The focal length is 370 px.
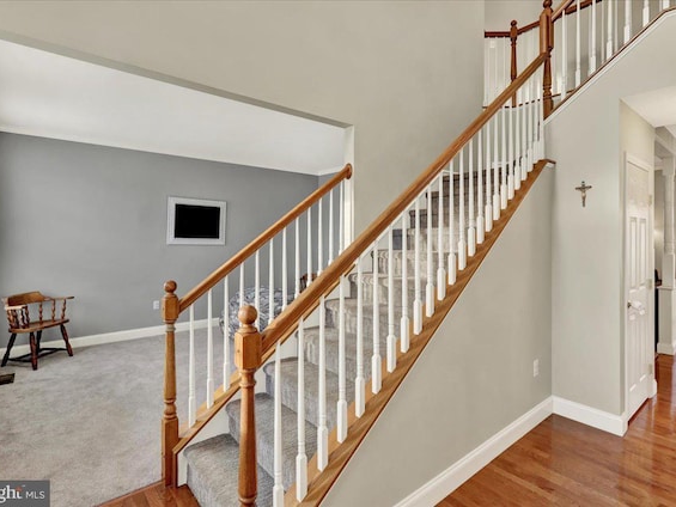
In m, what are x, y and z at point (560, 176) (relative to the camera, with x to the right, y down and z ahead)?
(1.81, -0.62, 2.94)

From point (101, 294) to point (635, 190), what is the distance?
6.30 meters

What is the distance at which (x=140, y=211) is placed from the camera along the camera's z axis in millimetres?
5631

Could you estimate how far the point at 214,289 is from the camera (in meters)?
6.29

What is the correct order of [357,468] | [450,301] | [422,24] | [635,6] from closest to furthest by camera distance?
[357,468]
[450,301]
[422,24]
[635,6]

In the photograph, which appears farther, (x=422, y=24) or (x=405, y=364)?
(x=422, y=24)

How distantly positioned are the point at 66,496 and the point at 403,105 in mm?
3510

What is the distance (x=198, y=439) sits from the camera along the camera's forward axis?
216cm

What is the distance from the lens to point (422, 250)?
9.29ft

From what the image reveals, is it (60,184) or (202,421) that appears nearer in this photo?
(202,421)

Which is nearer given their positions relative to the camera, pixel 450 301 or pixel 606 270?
pixel 450 301

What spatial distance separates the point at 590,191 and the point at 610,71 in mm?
896

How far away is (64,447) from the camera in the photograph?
8.49ft

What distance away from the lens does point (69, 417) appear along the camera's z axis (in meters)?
3.05

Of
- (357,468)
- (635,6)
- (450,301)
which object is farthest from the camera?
(635,6)

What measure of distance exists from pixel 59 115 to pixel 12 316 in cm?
227

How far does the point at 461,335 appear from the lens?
211cm

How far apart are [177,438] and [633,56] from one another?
3.96 m

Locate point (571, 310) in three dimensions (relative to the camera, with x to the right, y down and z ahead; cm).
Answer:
(187, 45, 290)

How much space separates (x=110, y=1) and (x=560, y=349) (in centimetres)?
370

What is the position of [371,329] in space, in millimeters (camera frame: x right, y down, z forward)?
(216, 482, 2345)

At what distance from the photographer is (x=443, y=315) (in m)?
1.98

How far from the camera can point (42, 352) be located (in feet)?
15.7
